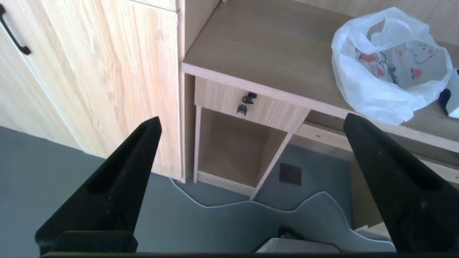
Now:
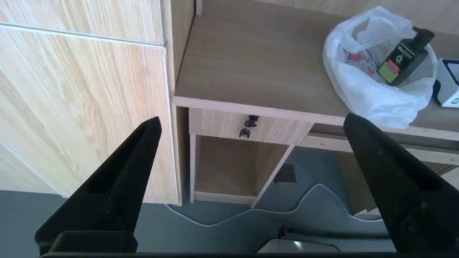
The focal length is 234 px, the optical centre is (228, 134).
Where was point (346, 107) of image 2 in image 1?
[342, 99]
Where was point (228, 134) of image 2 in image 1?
[229, 109]
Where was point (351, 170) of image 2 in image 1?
[359, 184]
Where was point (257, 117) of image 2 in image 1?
[255, 95]
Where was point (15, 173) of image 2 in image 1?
[49, 122]
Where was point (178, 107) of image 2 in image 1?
[186, 75]
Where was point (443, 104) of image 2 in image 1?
[450, 114]
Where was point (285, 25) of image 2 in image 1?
[305, 21]
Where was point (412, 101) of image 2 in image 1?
[407, 99]
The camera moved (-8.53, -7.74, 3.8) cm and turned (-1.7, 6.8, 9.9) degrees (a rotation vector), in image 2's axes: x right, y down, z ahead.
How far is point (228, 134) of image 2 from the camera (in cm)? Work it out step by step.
Match in image 1: (229, 109)
Lens distortion: small
Corrected for the turn = (229, 109) rotated by (1.7, -6.8, -9.9) degrees = (196, 104)
Shift in x = 196 − 228 = -32 px
Pixels from centre = 196 − 228 = -32 px
Depth = (focal length × move right − pixels from centre × move ahead) / shift = (234 × (-8.53) − (-32) × 3.8) / (-32) = (-1996.02 − (-121.6)) / (-32) = -1874.42 / (-32) = 58.6 cm
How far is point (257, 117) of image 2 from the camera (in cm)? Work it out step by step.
Match in image 1: (255, 95)
Lens distortion: small
Corrected for the turn = (255, 95) rotated by (1.7, -6.8, -9.9) degrees = (220, 86)
Shift in x = 220 − 257 = -37 px
Pixels from centre = 220 − 228 = -8 px
Depth = (focal length × move right − pixels from centre × move ahead) / shift = (234 × (-8.53) − (-8) × 3.8) / (-37) = (-1996.02 − (-30.4)) / (-37) = -1965.62 / (-37) = 53.1 cm
